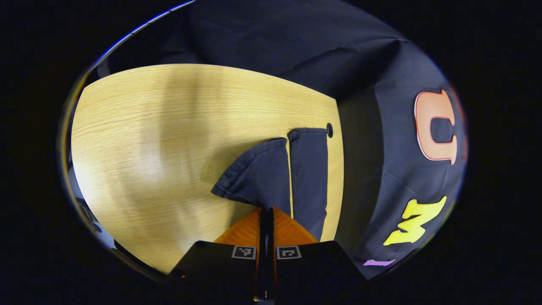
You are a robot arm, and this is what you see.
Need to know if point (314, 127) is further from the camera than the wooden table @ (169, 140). Yes.
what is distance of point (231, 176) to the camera Approximately 0.184m.
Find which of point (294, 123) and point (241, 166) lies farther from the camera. Point (294, 123).
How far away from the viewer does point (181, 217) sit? Approximately 0.141m.
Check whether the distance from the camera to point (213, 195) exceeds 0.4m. No.
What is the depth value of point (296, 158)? Approximately 0.299m.
